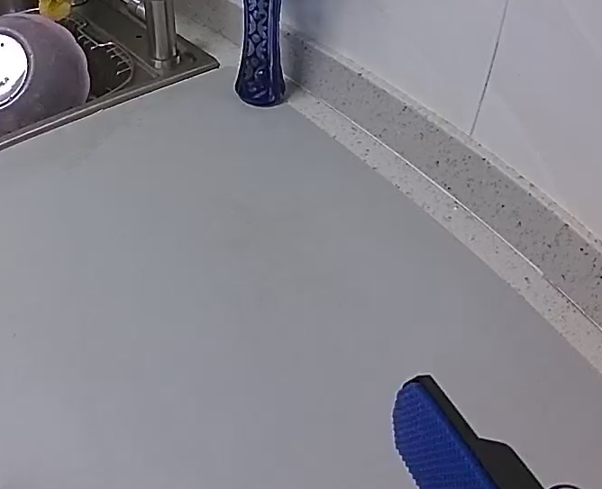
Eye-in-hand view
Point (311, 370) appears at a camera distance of 383 mm.
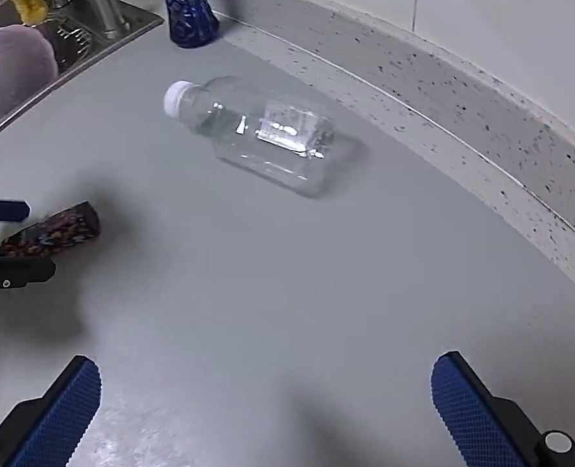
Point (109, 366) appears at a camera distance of 215 mm.
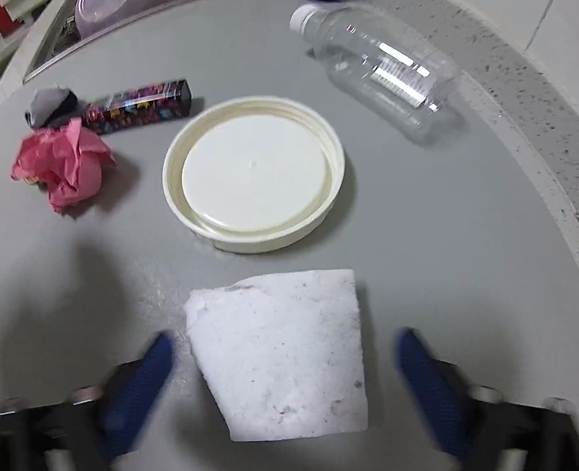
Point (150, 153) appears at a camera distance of 175 mm.
